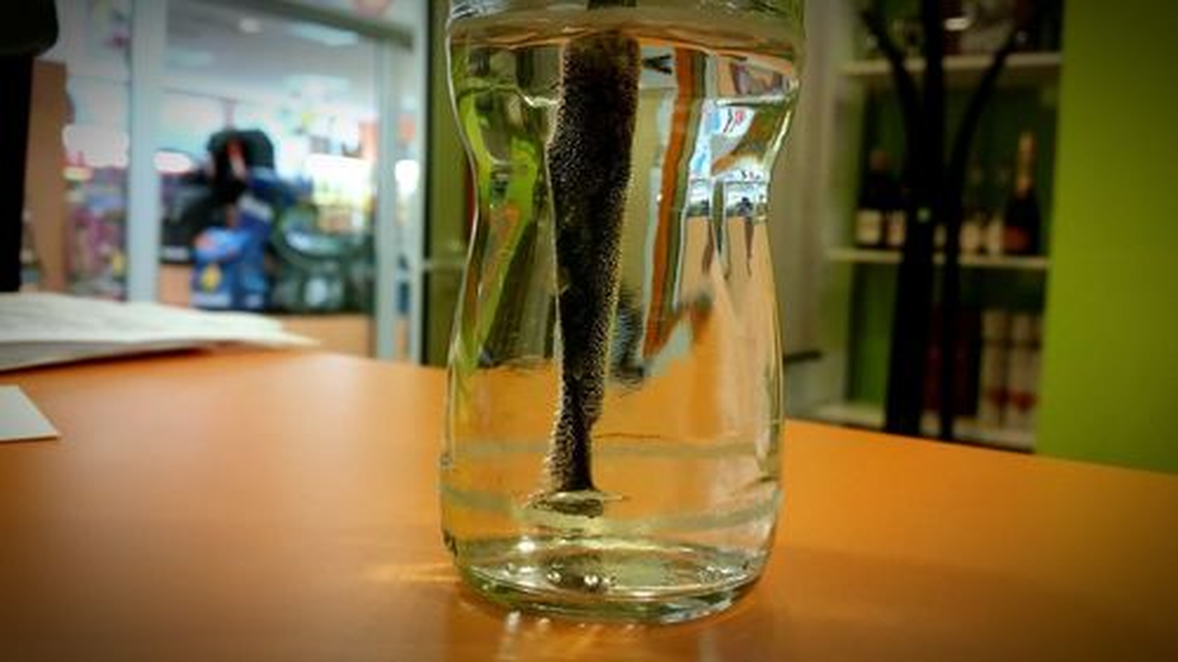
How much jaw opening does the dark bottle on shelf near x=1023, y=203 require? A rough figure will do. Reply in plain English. My estimate is 8 centimetres.
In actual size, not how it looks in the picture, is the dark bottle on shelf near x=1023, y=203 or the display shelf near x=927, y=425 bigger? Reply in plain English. That's the display shelf.
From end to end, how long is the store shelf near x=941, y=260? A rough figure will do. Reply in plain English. I'd say 54 centimetres.
